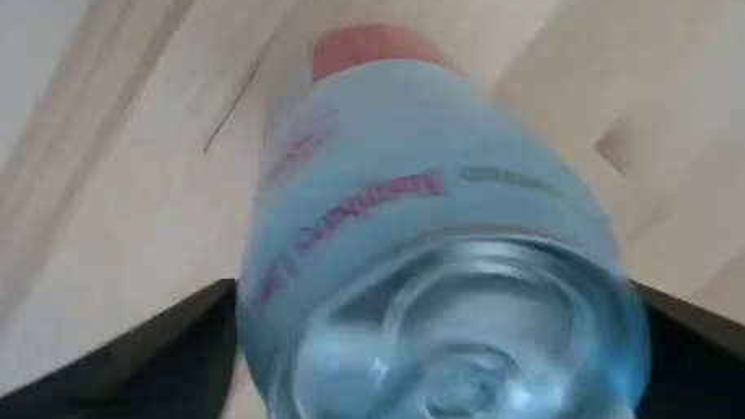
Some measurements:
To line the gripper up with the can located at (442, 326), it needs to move 2 millimeters to the right.
